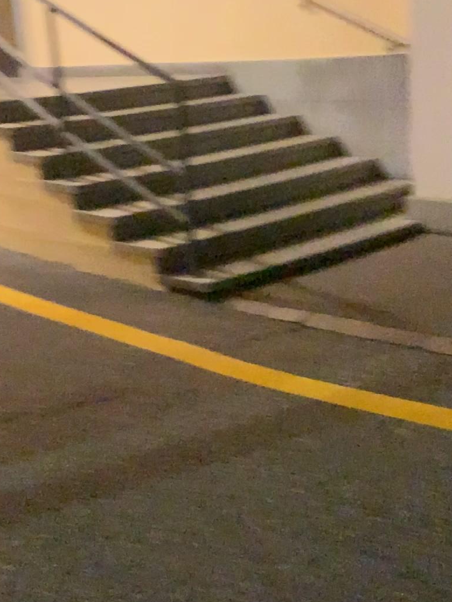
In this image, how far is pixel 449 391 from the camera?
11.5ft

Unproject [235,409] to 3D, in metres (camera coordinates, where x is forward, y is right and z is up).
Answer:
(3.49, 0.03, -0.40)

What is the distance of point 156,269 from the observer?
15.8 feet

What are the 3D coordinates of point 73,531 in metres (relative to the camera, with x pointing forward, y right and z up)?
(2.74, -0.44, -0.66)

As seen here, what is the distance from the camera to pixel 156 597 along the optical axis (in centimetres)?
244

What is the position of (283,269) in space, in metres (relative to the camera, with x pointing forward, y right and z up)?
(4.85, 0.30, 0.17)

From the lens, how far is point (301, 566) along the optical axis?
253 centimetres

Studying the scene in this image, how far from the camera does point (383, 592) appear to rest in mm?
2411

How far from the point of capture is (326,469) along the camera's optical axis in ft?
9.88

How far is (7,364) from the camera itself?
394cm

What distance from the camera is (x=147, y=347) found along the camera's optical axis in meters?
4.09

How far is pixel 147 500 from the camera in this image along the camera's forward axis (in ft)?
9.44
